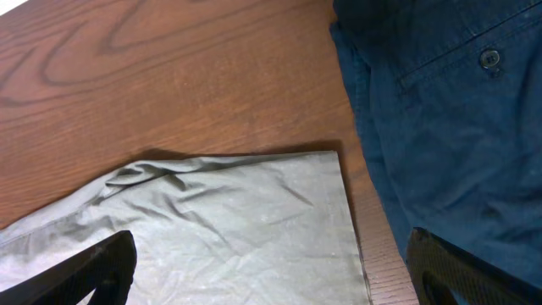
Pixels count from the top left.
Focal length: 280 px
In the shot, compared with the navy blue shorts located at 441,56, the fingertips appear lower.
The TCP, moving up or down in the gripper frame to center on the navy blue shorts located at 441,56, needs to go 4.9cm up.
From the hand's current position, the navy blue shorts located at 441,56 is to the right.
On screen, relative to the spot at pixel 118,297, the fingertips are higher.
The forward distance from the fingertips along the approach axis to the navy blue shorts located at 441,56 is 17.2cm.
